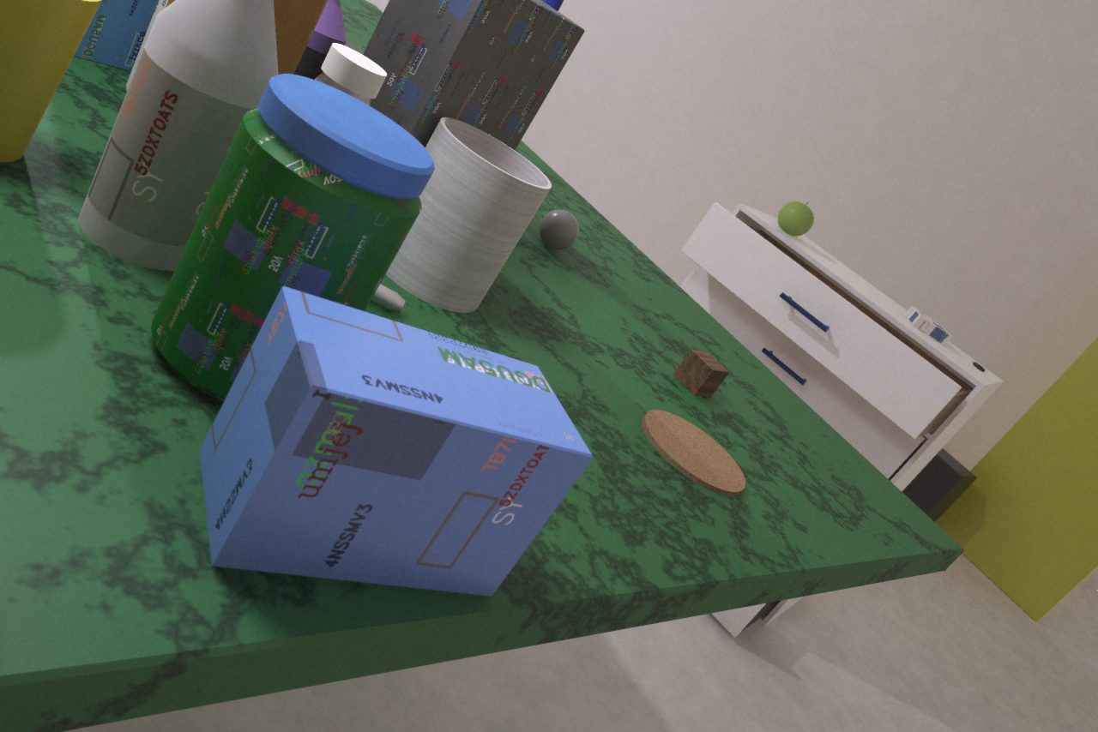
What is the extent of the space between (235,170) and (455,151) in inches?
9.01

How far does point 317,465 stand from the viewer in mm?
285

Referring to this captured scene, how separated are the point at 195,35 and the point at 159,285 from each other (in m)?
0.119

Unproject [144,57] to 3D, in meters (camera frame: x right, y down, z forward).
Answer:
(-0.184, -0.140, 0.392)

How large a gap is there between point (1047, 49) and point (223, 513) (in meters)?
3.289

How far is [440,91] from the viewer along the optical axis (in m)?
0.570

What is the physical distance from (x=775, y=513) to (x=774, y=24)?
2.516 meters

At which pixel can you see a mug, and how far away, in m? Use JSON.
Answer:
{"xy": [467, 217], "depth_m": 0.559}

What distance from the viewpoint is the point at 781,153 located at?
295.0 centimetres

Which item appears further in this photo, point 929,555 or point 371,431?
point 929,555

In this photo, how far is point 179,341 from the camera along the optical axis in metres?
0.360

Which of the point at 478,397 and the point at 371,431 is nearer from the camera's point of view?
the point at 371,431

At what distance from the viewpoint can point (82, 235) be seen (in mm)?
419

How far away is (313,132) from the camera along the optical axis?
32.3cm

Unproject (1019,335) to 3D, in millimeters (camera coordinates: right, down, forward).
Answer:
(1823, -118, 3335)

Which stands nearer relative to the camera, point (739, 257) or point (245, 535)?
point (245, 535)

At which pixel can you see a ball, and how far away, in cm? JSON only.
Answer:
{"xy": [558, 229], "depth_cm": 84.7}

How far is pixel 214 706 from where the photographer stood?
104.6 cm

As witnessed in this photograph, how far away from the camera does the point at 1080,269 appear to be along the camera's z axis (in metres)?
3.222
